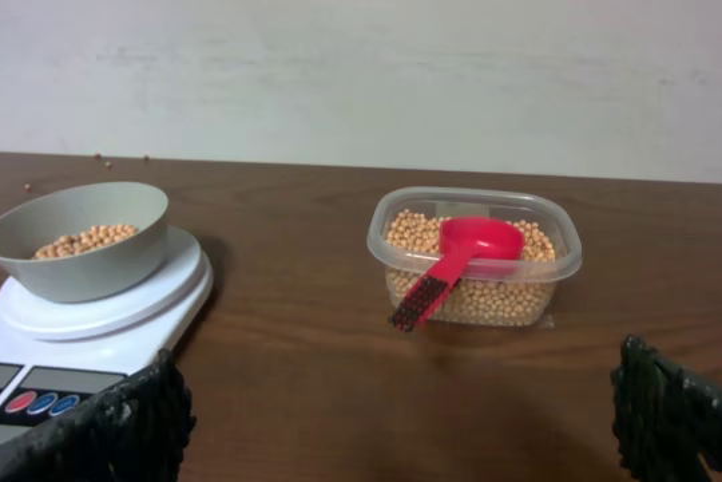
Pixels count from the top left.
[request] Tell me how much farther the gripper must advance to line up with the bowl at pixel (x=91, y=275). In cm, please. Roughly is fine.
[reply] 18
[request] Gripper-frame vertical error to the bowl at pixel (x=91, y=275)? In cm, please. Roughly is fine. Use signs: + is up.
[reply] -7
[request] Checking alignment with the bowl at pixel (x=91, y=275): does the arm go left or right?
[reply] left
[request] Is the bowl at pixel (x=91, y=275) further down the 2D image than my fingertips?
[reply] no
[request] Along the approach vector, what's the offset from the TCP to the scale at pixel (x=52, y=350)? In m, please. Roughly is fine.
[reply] 0.16
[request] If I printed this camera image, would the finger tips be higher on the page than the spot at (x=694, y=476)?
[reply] yes
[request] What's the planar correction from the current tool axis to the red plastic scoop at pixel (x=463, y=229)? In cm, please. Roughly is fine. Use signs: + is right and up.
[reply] [6, -7]
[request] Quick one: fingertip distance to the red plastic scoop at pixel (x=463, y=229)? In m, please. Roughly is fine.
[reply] 0.26
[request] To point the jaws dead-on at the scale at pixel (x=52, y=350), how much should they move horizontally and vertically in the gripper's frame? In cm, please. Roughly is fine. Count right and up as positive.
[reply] [-23, -12]
